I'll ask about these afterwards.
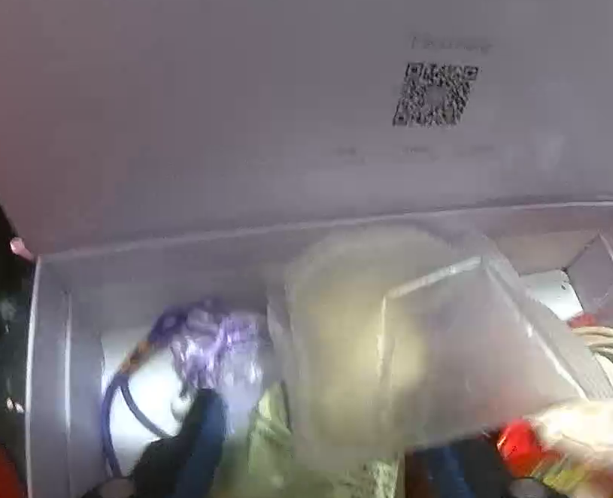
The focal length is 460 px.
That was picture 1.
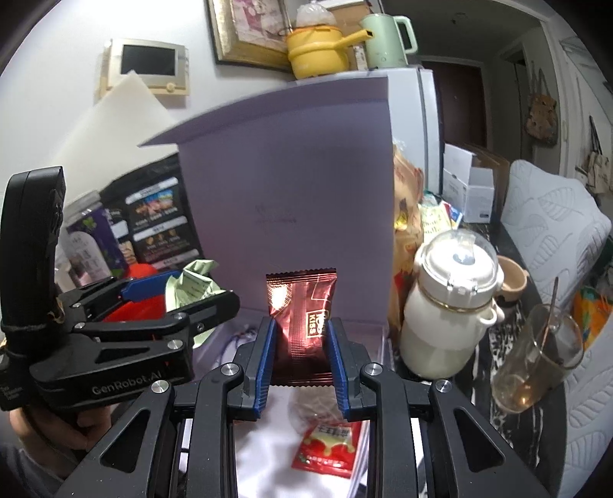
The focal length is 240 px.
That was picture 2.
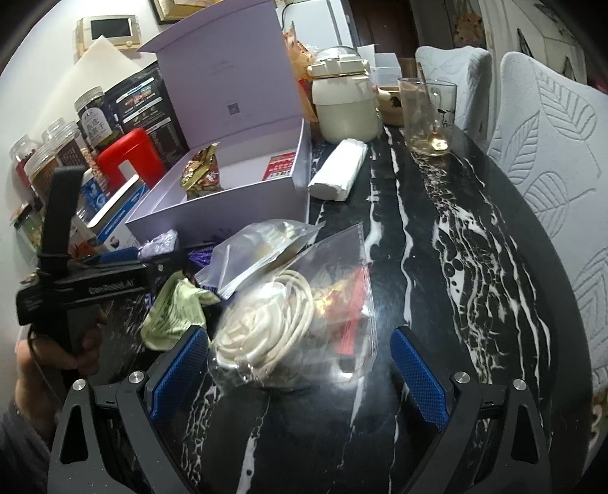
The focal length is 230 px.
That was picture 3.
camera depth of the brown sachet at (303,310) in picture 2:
13 centimeters
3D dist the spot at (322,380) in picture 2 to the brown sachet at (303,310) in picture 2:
4 centimeters
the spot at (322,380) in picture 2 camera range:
11 centimeters
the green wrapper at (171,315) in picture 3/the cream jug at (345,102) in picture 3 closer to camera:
the green wrapper
